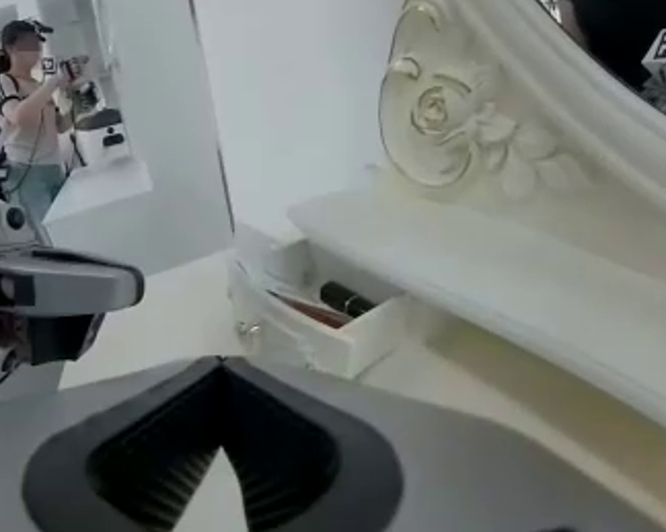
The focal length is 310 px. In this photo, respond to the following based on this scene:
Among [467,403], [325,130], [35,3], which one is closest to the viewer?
[467,403]

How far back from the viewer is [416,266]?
246 millimetres

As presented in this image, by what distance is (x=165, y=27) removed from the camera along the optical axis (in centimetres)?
62.7

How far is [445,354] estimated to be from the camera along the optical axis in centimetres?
29.7

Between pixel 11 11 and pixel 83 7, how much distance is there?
0.70m

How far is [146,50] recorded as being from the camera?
62.5 cm

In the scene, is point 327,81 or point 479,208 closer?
point 479,208

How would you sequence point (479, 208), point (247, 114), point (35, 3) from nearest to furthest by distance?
1. point (479, 208)
2. point (247, 114)
3. point (35, 3)

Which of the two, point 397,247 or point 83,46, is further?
point 83,46

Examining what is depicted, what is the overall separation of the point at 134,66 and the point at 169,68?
0.347ft

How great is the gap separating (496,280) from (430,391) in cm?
10.3

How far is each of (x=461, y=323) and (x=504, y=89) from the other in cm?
21.4

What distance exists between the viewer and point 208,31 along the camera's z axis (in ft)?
2.14

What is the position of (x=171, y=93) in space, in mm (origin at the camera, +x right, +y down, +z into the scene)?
(-451, -501, 727)

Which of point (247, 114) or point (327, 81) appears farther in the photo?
point (247, 114)

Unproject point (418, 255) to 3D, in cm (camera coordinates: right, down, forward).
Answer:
(6.8, -0.7, 25.8)

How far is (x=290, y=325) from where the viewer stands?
0.754ft

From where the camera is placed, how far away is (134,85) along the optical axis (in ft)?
2.13

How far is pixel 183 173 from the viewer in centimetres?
86.1

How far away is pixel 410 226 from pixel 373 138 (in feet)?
0.61

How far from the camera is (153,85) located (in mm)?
682

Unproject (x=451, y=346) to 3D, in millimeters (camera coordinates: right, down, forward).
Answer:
(110, 75, 304)

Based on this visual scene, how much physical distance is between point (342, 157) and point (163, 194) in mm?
646
